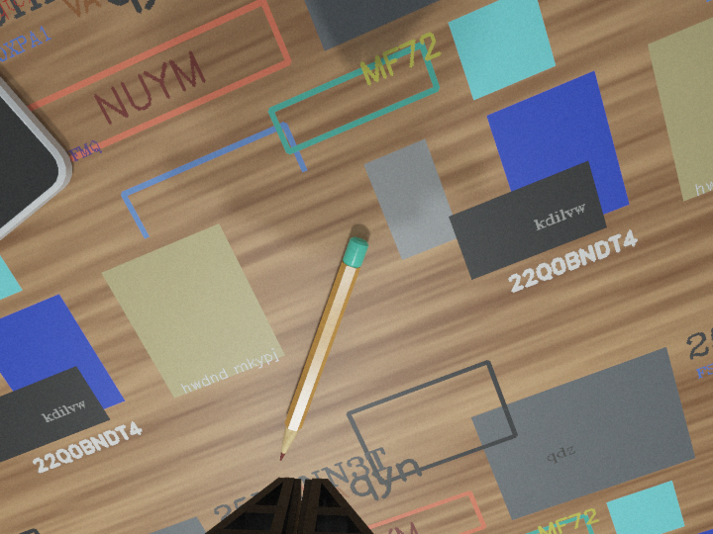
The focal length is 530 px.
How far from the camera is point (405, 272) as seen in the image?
223 mm

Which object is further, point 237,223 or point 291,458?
point 291,458

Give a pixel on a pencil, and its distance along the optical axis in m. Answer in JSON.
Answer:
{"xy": [324, 339], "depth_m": 0.223}

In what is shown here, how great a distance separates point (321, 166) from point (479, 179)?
0.064 metres

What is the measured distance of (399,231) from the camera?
8.58 inches

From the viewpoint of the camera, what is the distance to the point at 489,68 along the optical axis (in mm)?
200

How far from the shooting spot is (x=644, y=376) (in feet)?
0.786

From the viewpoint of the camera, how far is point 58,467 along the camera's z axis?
0.813ft

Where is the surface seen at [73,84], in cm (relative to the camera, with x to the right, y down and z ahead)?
(-10.6, -6.9, 19.9)

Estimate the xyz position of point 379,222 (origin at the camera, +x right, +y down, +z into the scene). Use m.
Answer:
(0.010, -0.018, 0.217)

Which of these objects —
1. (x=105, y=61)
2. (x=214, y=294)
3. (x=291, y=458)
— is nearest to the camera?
(x=105, y=61)

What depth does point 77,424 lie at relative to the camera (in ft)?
0.792

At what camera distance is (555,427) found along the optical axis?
0.246 metres

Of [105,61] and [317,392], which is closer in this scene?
[105,61]

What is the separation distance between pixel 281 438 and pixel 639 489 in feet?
0.575

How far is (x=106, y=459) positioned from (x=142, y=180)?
13.4 cm

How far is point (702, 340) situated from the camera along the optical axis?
23.5 centimetres

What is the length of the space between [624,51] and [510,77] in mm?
43
